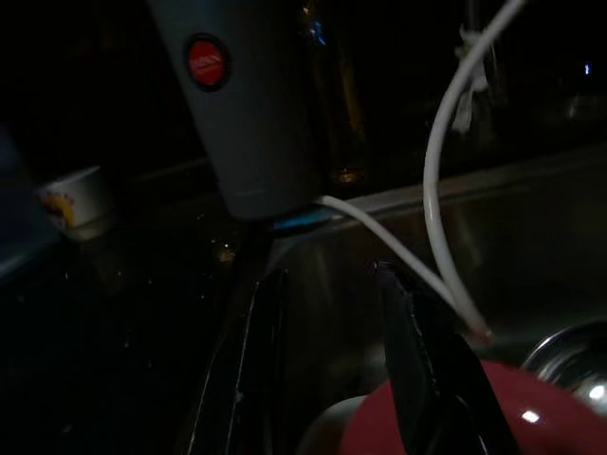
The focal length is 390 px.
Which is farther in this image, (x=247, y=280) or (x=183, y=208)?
(x=183, y=208)

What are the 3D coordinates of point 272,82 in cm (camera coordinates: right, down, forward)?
(-2.8, -12.2, 34.5)

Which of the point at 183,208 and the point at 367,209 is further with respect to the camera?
the point at 183,208

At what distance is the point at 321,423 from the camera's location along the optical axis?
1.003ft

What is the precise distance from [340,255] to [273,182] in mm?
101

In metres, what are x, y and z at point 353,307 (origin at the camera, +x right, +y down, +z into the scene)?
(0.052, 0.094, 0.403)

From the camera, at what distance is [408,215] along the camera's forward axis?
0.39 metres

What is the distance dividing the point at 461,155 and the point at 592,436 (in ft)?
0.88

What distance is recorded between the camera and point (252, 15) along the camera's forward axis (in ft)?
1.06

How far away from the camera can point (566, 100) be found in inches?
16.54

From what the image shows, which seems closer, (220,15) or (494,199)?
(220,15)

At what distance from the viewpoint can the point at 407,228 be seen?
0.40 m

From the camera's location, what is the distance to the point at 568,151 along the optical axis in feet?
1.26

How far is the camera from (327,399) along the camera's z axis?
0.37 meters

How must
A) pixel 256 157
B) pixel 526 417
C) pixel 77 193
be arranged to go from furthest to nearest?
pixel 77 193 → pixel 256 157 → pixel 526 417

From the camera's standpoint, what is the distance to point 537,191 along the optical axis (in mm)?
379

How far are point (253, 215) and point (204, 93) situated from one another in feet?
0.41

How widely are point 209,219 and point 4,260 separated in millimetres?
230

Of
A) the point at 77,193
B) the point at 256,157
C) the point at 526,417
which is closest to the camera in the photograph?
the point at 526,417

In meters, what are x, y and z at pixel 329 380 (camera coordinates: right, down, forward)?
(0.026, 0.164, 0.386)

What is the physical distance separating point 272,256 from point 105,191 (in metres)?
0.27

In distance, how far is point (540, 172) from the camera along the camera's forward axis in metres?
0.38

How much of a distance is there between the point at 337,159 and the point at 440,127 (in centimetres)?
15.6
